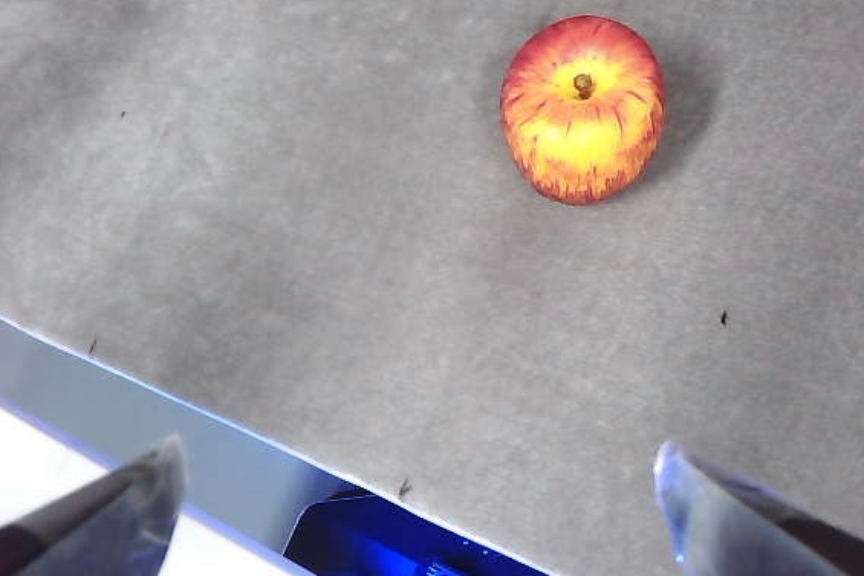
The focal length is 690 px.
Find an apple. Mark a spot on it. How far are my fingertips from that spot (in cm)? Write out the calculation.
Where the fingertips would meet: at (425, 462), depth: about 13.4 cm
Apple: at (581, 112), depth: about 27.6 cm
Forward = object depth - fingertip depth = 27.6 - 13.4 = 14.2 cm
Right of the fingertips: about 6.2 cm
Down from the fingertips: about -11.3 cm
Distance = sqrt(forward^2 + right^2 + down^2) = sqrt(14.2^2 + 6.2^2 + (-11.3)^2) = 19.2 cm
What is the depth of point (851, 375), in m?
0.277
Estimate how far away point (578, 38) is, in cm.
28.6
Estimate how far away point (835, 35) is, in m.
0.314
